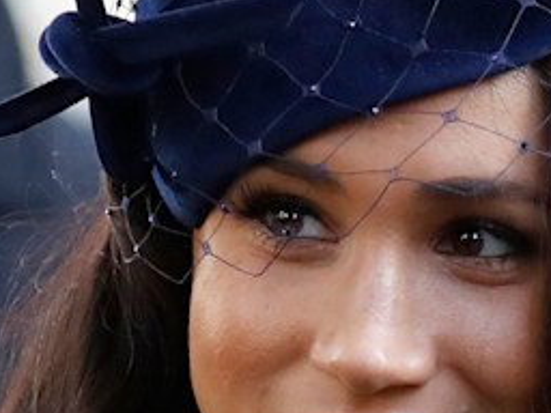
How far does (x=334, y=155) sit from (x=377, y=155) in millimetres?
42

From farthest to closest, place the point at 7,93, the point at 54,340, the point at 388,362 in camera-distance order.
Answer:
the point at 7,93 → the point at 54,340 → the point at 388,362

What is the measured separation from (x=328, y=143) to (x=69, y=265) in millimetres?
837

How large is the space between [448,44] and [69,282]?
0.88 metres

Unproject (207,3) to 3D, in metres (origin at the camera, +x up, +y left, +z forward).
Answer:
(0.17, 0.06, 4.29)

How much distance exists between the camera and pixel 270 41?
4.29m

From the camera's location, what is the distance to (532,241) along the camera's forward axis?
14.1 ft

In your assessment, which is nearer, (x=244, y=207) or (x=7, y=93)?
(x=244, y=207)

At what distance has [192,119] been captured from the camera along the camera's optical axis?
173 inches

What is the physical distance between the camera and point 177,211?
14.8 ft

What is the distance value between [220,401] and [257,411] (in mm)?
60

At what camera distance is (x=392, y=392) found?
424cm

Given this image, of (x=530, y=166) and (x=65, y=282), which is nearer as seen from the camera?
(x=530, y=166)

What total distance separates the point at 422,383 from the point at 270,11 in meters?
0.34

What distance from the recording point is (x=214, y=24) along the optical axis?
425 centimetres

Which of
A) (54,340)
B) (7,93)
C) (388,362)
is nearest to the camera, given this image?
(388,362)

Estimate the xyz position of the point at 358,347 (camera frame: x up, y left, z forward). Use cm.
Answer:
(-12, -7, 419)

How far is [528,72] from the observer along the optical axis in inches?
168

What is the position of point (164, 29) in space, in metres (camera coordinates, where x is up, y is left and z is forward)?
(0.15, 0.09, 4.29)

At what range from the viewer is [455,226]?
4.26m

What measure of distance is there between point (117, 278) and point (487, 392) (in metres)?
0.64

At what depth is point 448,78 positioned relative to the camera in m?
4.19

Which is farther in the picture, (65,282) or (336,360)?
(65,282)
